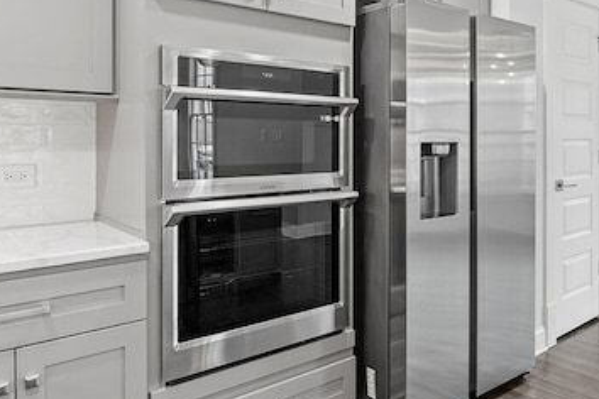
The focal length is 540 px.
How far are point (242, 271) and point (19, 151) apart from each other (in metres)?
1.07

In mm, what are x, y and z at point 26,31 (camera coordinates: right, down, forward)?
(-965, -611, 2066)

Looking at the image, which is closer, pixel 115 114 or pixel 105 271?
pixel 105 271

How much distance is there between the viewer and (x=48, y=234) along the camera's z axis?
2.24m

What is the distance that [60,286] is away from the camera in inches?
72.9

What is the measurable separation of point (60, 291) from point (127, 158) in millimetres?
543

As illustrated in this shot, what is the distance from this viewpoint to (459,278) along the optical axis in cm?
253

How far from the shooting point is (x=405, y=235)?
2323 mm

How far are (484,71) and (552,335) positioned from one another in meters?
1.84

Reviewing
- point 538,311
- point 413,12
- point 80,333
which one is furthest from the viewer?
point 538,311

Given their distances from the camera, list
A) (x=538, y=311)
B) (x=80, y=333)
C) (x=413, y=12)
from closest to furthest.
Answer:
(x=80, y=333) < (x=413, y=12) < (x=538, y=311)

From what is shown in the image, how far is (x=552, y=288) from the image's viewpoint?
3297mm

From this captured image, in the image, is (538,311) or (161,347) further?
(538,311)

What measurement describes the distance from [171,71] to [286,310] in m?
1.06

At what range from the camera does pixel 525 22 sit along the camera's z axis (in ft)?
9.82

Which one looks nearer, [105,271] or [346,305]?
[105,271]

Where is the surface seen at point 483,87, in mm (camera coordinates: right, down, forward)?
(909, -556, 2529)

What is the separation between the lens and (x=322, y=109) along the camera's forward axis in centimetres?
229

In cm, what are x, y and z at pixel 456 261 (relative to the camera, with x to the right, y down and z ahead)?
(75, 29, 251)

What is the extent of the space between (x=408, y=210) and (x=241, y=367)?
0.93 metres

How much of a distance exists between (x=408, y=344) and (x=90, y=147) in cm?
165

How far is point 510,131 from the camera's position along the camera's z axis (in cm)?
267

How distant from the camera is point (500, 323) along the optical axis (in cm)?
271
